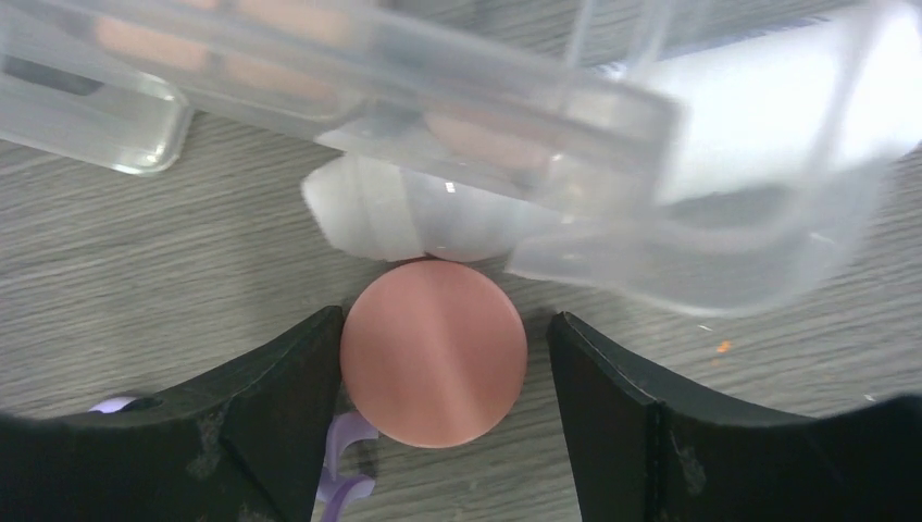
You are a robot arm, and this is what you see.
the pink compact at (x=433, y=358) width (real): 52 mm
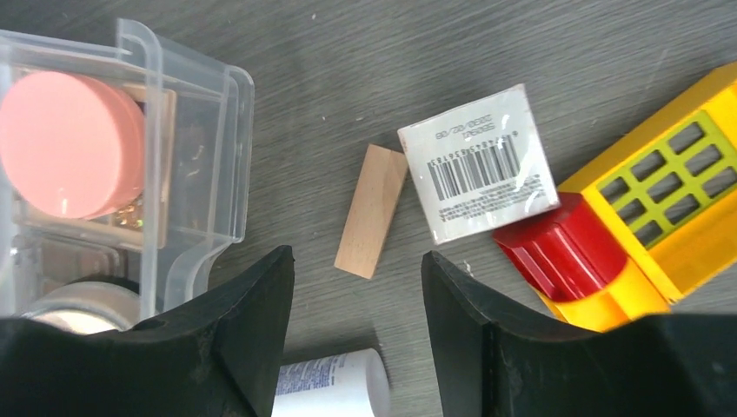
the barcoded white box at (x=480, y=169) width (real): 56 mm
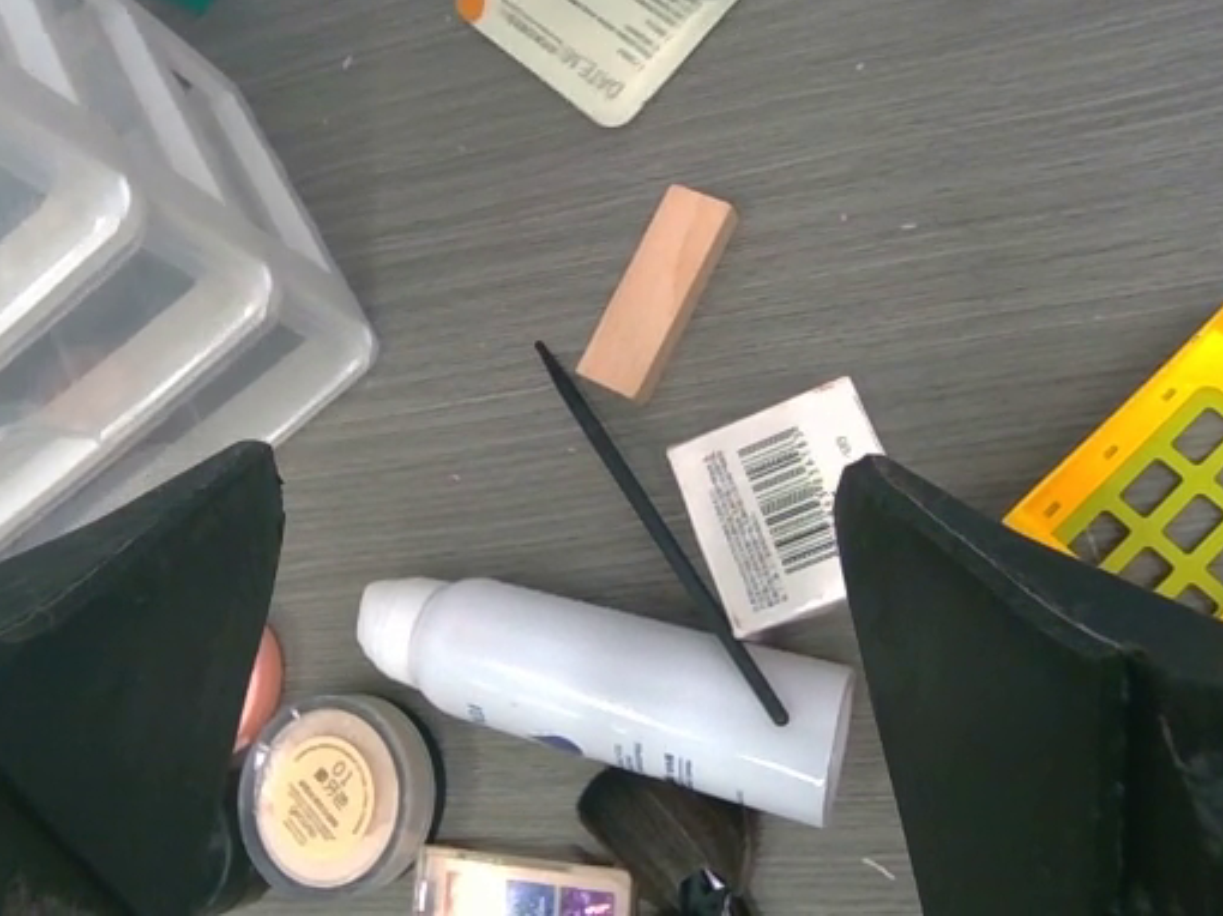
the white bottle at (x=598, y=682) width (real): 41 mm
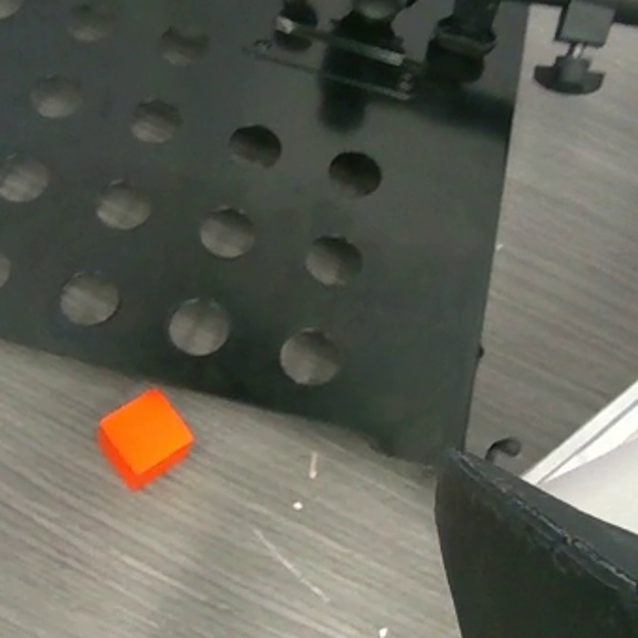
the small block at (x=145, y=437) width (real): 29 mm
